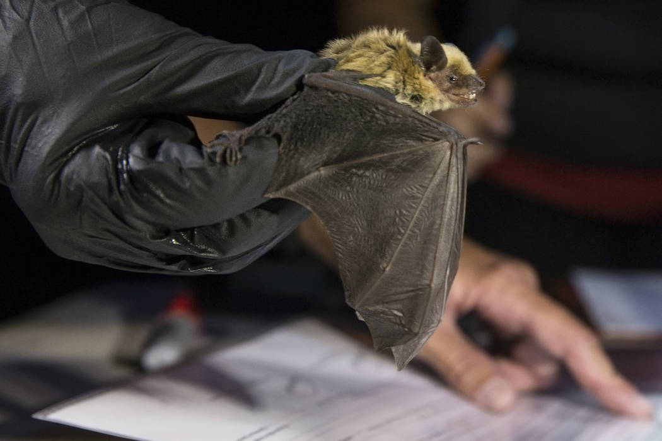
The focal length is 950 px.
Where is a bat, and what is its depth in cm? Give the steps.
Pixel: (372, 197)
Edge pixels: (312, 75), (436, 326)
Size in the image = √((436 - 312)² + (326 - 75)²) = 280 px
Physical size ≈ 7.6 cm
Distance from the camera = focal length · physical size / size in the image = 950 · 7.6 / 280 = 25.8 cm
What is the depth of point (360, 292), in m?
0.264
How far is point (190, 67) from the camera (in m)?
0.249
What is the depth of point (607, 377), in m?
0.351
